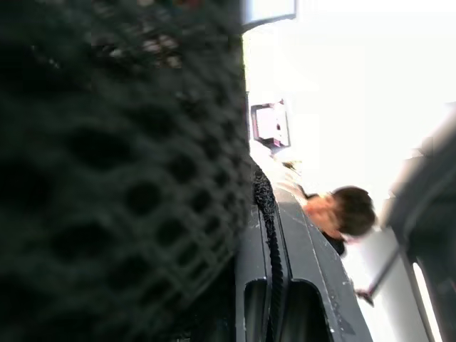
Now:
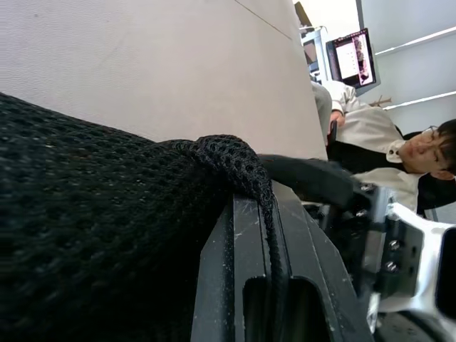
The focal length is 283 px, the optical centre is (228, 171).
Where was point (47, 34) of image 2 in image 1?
out of view
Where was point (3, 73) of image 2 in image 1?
out of view
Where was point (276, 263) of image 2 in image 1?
on the gripper
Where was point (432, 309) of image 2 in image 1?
out of view
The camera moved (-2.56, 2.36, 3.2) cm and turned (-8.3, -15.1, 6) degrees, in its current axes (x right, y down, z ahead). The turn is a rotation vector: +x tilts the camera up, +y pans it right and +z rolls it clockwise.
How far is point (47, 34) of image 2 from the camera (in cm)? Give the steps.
In image 1: out of view, so can't triangulate
Estimated depth ≈ 11.7 cm
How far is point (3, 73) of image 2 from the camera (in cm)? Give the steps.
In image 1: out of view, so can't triangulate
Estimated depth ≈ 9.8 cm
